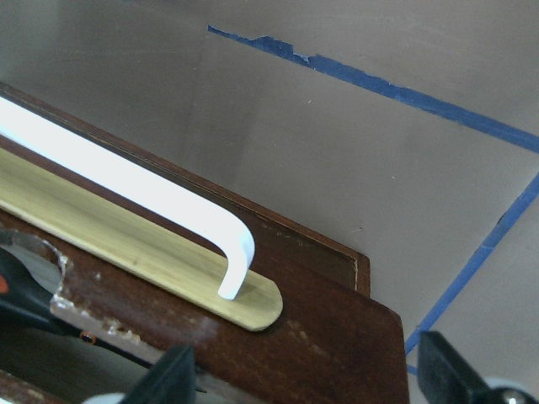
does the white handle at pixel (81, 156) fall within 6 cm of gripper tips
No

